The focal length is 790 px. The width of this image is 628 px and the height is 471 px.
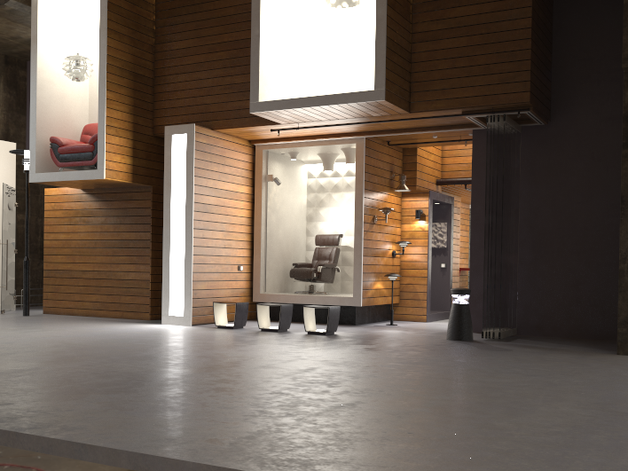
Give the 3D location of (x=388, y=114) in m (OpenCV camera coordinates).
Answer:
(1.03, -1.67, 11.07)

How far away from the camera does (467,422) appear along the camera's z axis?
480 cm

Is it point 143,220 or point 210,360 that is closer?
point 210,360

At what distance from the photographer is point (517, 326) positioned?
37.9 feet

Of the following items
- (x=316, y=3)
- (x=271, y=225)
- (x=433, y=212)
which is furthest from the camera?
(x=433, y=212)

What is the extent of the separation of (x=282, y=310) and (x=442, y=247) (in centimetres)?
494

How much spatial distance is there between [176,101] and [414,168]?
4.32 m

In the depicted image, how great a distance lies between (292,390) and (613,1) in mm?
8102

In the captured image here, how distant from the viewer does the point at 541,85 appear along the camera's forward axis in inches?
428

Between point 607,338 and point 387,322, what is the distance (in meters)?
3.82

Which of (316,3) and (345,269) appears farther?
(345,269)

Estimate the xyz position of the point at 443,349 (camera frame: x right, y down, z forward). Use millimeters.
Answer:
(1496, 1331, 9159)

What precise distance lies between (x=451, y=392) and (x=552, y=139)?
6.49 meters

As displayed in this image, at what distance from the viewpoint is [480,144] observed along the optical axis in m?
11.9

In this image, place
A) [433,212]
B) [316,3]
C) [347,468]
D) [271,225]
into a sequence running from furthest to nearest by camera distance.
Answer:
[433,212]
[271,225]
[316,3]
[347,468]

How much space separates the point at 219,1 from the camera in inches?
490

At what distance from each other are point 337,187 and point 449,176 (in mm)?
2226

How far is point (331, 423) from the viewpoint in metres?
4.65

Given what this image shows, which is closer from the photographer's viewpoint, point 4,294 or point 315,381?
point 315,381

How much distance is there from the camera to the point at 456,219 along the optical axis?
17.1 metres

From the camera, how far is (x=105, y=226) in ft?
43.7

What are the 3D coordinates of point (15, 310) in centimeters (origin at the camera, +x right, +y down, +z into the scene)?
(-578, 144, 1488)

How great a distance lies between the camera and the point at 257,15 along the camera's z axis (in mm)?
11023
